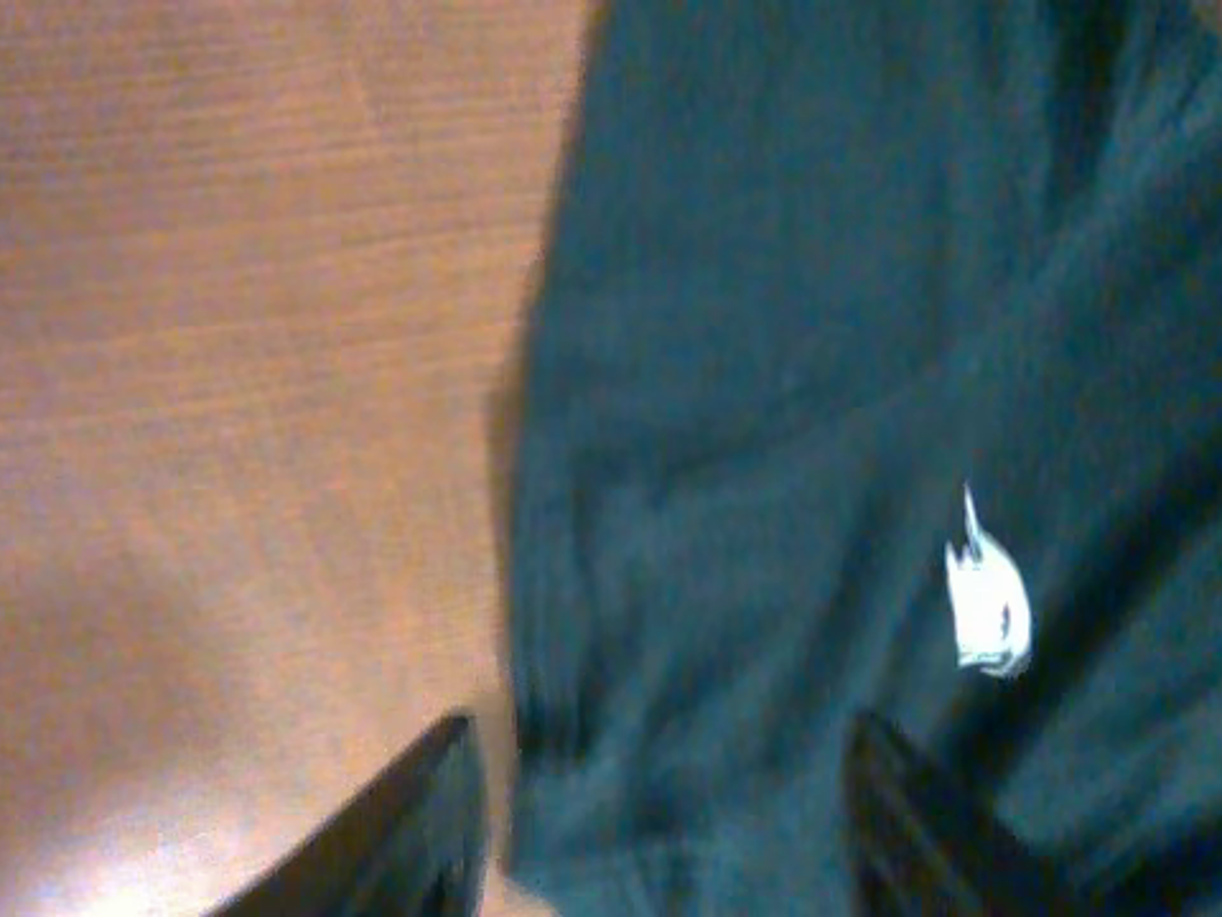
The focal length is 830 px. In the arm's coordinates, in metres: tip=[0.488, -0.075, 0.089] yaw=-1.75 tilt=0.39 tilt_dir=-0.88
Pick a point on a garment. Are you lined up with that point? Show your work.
Garment: at (1027, 255)
Spot straight below the gripper: (555, 540)
Offset right in the picture ≈ 0.119 m
Offset up in the picture ≈ 0.066 m
Picture right, in the arm's axes = (cos(yaw), sin(yaw)) = (cos(-1.75), sin(-1.75)) = (-0.178, -0.984)
Picture up, in the arm's axes = (-sin(yaw), cos(yaw)) = (0.984, -0.178)
Move = offset right × picture right + offset up × picture up = 0.119 × (-0.178, -0.984) + 0.066 × (0.984, -0.178) = (0.044, -0.129) m
Target = tip + move = (0.488, -0.075) + (0.044, -0.129) = (0.532, -0.204) m
Distance to move = √(0.044² + (-0.129)²) = 0.136 m
Lined up (within 0.02 m)? 0.136 ≥ 0.02, so no
